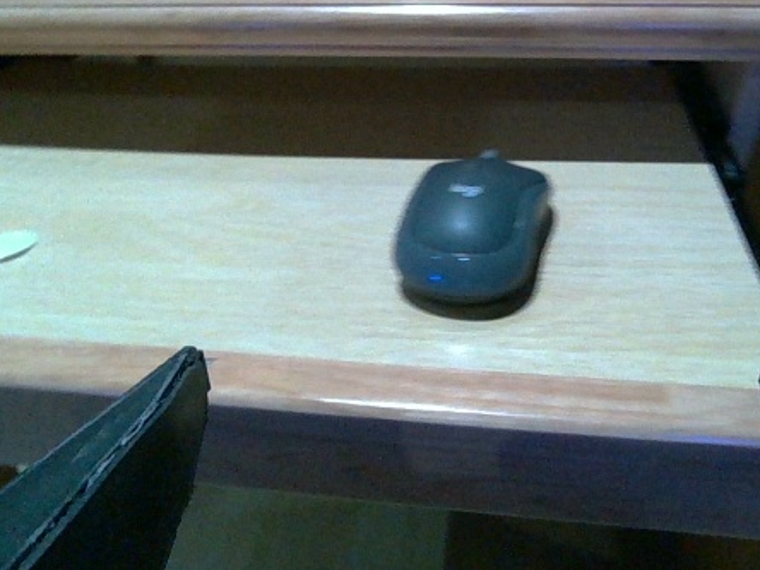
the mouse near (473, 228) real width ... 58 millimeters
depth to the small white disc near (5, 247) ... 320 millimeters
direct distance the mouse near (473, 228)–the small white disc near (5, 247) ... 225 millimeters
